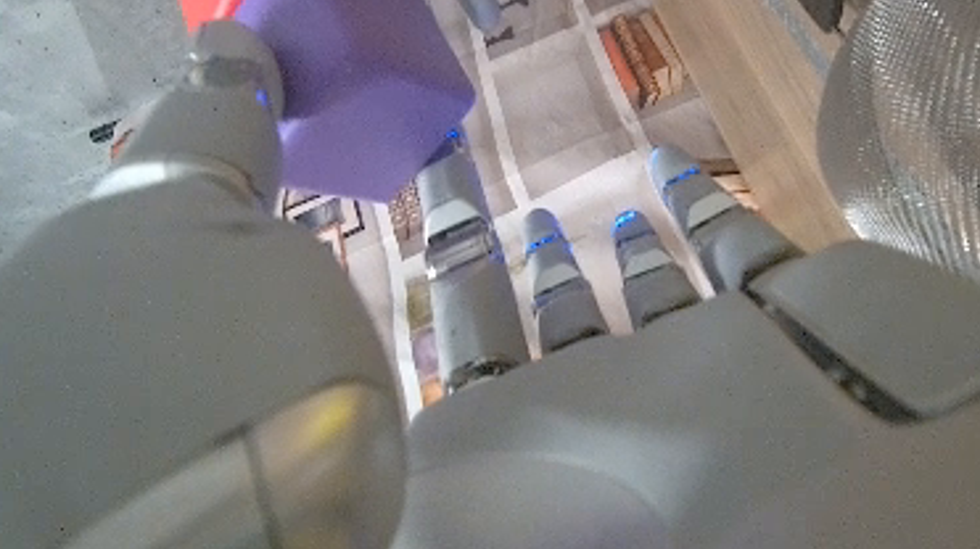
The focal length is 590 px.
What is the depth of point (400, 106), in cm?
12.9
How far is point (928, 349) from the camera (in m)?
0.064
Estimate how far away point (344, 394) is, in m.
0.046
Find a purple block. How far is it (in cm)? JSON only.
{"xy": [347, 27], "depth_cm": 12.2}
